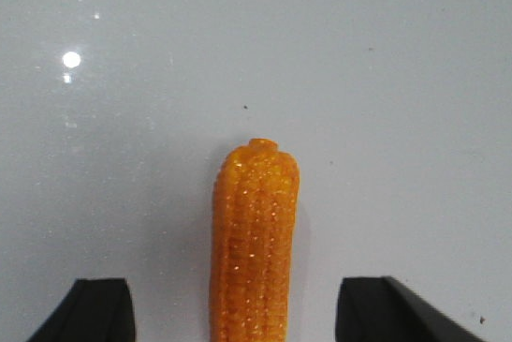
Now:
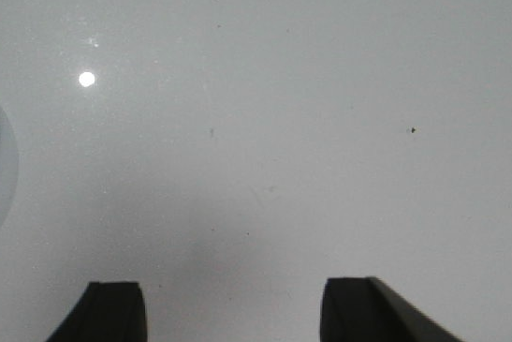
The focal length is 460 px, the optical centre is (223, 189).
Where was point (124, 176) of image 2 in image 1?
out of view
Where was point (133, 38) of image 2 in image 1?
[129, 153]
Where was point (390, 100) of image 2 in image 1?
[456, 273]
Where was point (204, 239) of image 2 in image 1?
out of view
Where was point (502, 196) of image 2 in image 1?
out of view
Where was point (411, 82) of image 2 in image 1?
[483, 250]
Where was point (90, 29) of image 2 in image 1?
[72, 135]
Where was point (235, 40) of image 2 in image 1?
hidden
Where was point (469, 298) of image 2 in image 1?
out of view
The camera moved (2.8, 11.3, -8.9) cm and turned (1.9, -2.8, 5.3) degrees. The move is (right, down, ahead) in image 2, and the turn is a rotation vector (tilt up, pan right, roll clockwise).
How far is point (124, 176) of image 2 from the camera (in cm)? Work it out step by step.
In image 1: out of view, so can't triangulate
Estimated depth ≈ 34.0 cm
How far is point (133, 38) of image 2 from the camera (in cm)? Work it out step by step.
In image 1: (129, 153)
Lens distortion: small
Corrected for the turn = (129, 153) rotated by (-1.9, 2.8, -5.3) degrees = (150, 176)
Disparity in y = 176 - 38 = 138 px
Pixels from centre = 176 - 189 = -13 px
Depth = (focal length × move down - pixels from centre × move ahead) / disparity = (460 × 11.3 - (-13) × (-8.9)) / 138 = (5198 - 115.7) / 138 = 5082.3 / 138 = 36.8 cm
